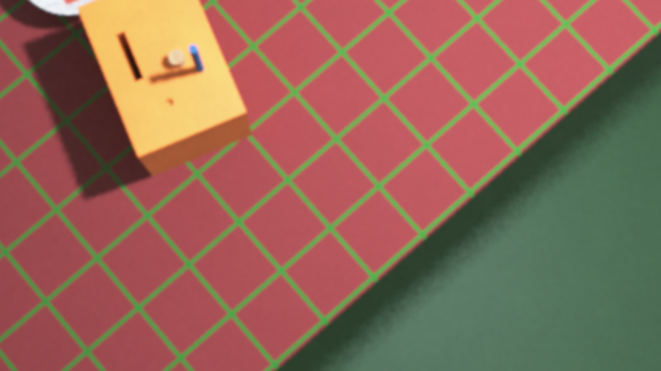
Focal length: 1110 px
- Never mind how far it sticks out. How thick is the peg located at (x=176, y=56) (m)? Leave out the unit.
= 0.012
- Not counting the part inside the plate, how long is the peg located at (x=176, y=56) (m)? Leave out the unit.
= 0.010
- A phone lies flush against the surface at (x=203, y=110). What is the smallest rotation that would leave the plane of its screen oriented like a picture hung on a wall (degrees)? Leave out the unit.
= 90
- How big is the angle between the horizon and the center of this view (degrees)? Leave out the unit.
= 80
